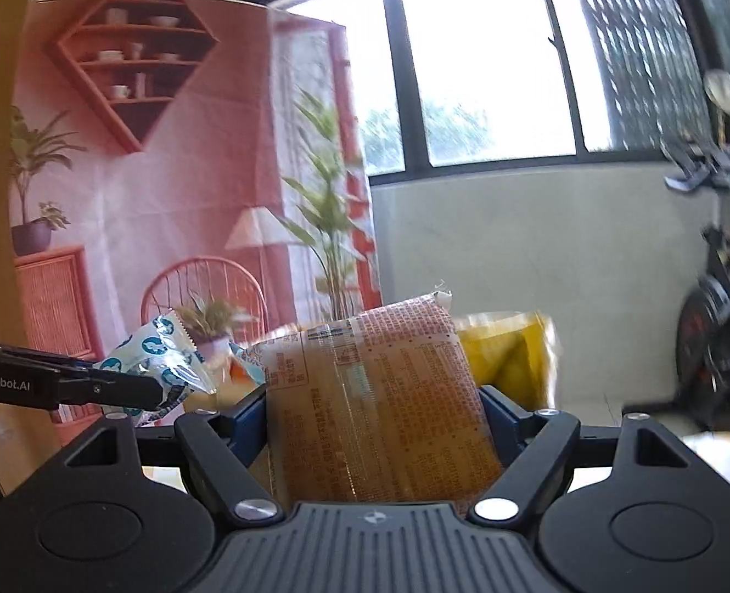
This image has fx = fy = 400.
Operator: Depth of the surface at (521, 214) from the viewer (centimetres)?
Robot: About 154.3 centimetres
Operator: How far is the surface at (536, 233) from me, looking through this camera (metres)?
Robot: About 1.531 metres
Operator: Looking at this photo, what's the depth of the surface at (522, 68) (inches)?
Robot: About 60.9 inches
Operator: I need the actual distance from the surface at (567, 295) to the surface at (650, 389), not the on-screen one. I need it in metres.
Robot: About 0.587 metres
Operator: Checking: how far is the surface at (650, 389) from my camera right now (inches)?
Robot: About 56.1 inches
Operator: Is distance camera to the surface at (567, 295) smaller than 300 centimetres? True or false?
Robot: True
